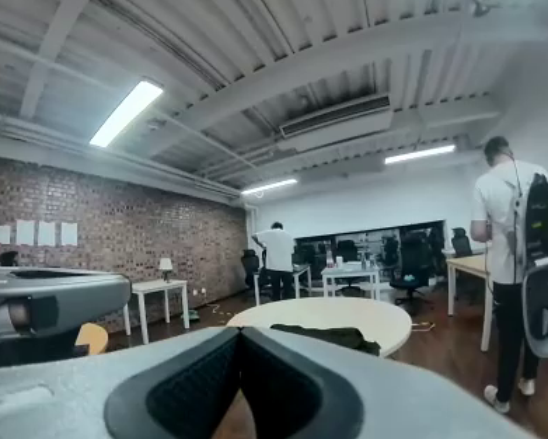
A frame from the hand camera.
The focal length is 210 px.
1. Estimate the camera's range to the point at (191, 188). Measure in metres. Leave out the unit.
3.99
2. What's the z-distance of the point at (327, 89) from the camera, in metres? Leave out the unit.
2.40
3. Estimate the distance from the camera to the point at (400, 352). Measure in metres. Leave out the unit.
1.84
